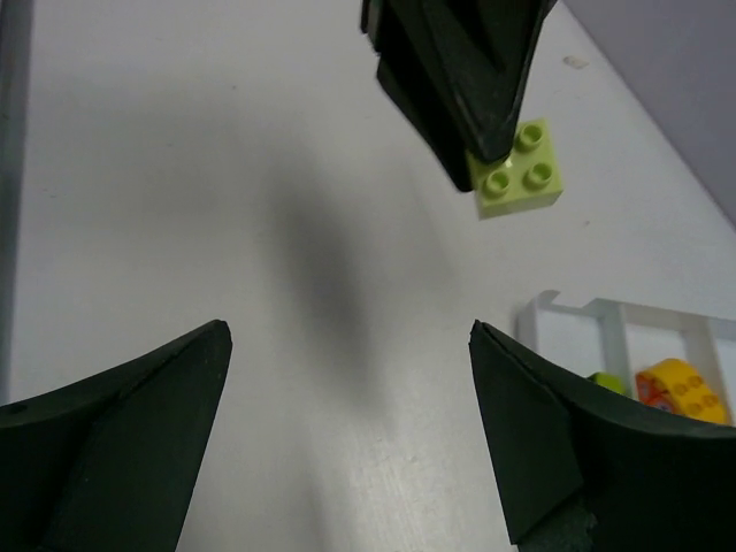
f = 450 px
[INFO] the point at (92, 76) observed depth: 48.3 cm
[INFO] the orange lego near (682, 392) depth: 34.3 cm
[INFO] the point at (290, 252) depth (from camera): 40.9 cm
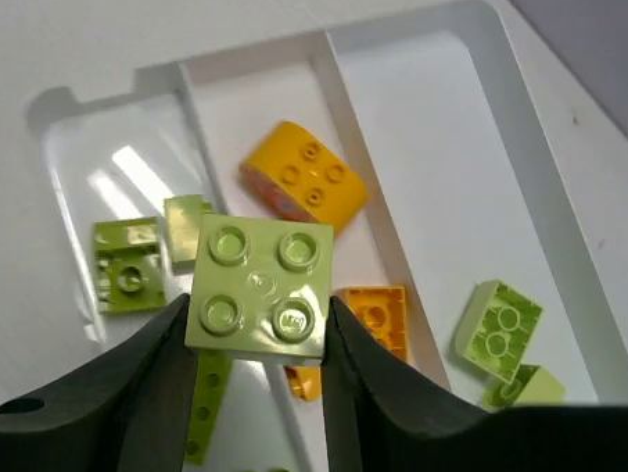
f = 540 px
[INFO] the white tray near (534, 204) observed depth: 33.2 cm
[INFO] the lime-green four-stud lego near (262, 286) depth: 11.9 cm
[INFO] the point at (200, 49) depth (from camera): 30.8 cm
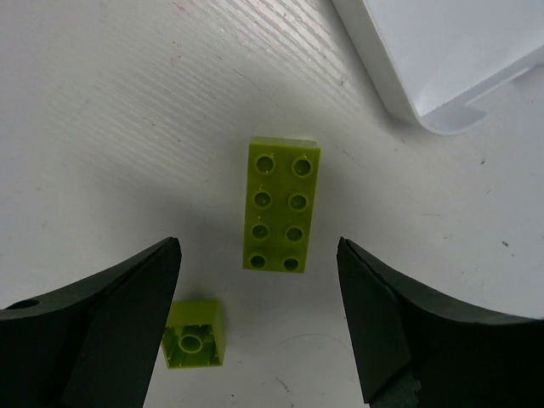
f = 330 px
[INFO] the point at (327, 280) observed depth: 19.1 cm
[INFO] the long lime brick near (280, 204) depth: 15.2 cm
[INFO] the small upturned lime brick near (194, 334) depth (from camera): 17.8 cm
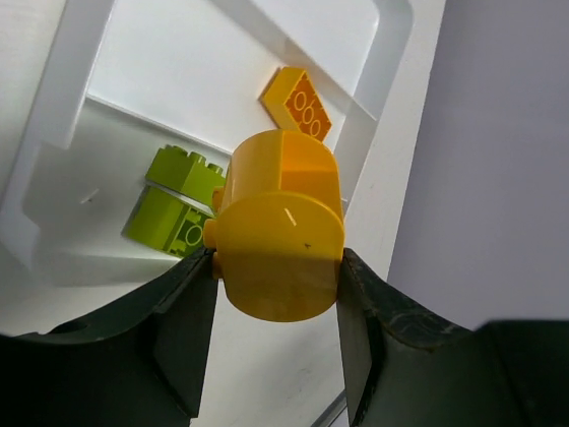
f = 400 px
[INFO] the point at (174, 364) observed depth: 9.2 cm
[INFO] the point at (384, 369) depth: 7.0 cm
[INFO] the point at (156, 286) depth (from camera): 10.2 cm
